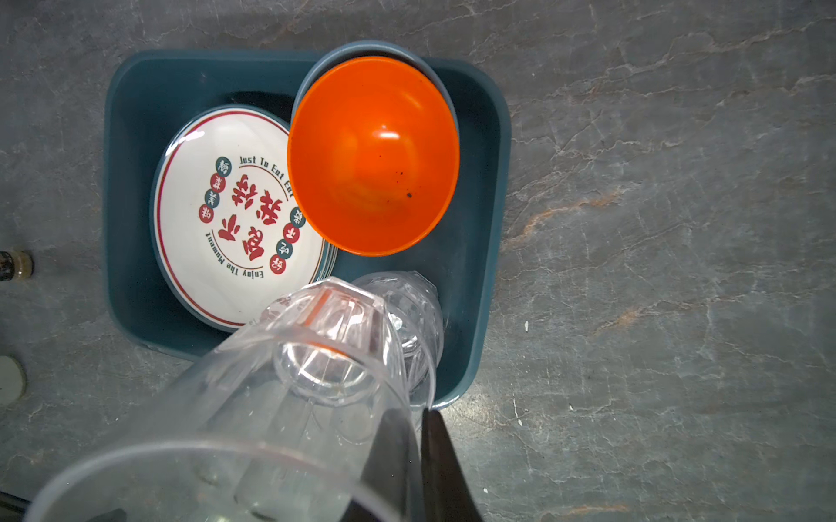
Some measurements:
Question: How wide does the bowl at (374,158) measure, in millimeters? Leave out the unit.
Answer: 112

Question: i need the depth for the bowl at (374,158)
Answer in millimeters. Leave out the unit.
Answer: 215

